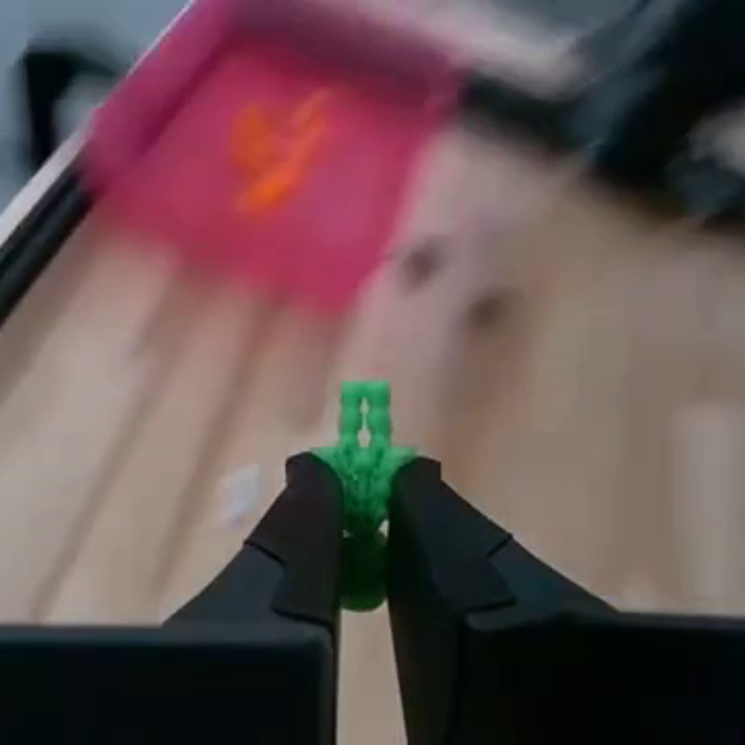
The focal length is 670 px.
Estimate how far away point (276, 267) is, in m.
0.40
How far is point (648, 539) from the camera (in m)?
0.38
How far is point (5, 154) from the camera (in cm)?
163.6
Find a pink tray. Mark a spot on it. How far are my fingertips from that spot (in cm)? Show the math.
Where the fingertips would meet: at (358, 495), depth ≈ 11.0 cm
Pink tray: at (247, 52), depth ≈ 55.0 cm
Forward = object depth - fingertip depth = 55.0 - 11.0 = 44.0 cm
Right of the fingertips ≈ -5.0 cm
Down from the fingertips ≈ -28.7 cm
Distance = √(forward² + right² + down²) = √(44.0² + (-5.0)² + (-28.7)²) = 52.8 cm
